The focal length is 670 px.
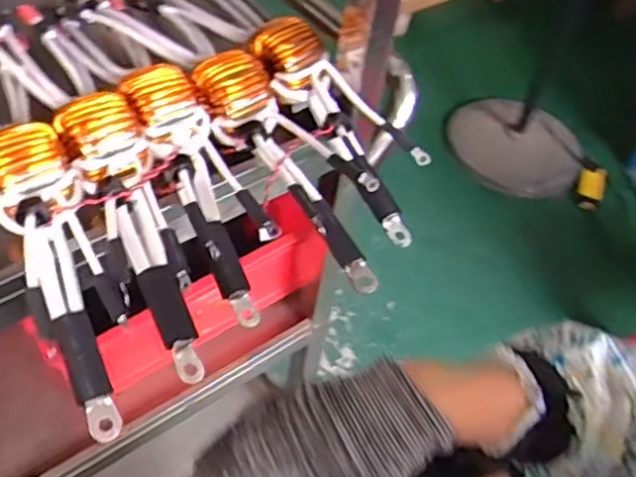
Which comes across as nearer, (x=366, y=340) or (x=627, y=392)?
(x=627, y=392)

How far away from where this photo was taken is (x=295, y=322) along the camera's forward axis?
1038 mm

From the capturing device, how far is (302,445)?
29.8cm

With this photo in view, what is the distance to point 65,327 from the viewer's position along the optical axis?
0.516m

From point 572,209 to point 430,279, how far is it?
2.134 ft

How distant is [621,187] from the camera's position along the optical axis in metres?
2.225

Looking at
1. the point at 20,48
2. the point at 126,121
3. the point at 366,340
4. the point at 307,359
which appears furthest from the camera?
the point at 366,340

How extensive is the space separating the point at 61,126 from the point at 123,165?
0.065 meters

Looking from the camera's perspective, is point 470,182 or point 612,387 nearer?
point 612,387

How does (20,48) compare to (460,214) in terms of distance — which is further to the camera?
(460,214)

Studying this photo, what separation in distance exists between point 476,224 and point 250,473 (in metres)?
1.892

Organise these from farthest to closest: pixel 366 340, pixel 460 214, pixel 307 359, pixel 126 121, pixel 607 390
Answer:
pixel 460 214, pixel 366 340, pixel 307 359, pixel 126 121, pixel 607 390

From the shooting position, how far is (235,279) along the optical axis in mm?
569

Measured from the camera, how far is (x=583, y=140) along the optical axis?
2.341m

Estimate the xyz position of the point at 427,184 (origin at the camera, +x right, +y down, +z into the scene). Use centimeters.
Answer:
(34.5, -17.1, 212.5)

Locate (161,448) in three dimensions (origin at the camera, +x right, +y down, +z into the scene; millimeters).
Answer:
(-282, 379, 1210)

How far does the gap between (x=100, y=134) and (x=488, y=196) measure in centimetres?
174.1

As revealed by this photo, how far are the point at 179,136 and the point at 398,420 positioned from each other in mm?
371

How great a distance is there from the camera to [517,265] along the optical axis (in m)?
2.166

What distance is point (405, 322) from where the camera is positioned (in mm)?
1826

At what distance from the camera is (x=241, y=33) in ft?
2.334

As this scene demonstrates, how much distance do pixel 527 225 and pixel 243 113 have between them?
5.344 feet

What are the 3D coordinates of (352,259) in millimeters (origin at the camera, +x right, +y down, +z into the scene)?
(31, 19, 604)
